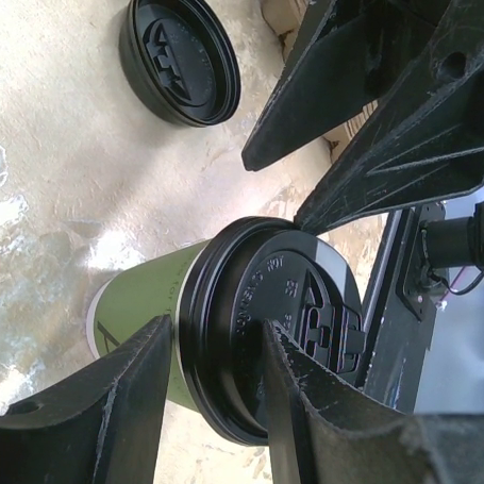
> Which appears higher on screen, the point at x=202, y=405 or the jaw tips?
The jaw tips.
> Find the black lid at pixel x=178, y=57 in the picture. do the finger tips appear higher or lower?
Lower.
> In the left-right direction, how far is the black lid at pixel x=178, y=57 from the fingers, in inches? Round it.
Left: 1 in.
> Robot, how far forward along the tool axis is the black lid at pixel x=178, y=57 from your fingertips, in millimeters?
199 mm.
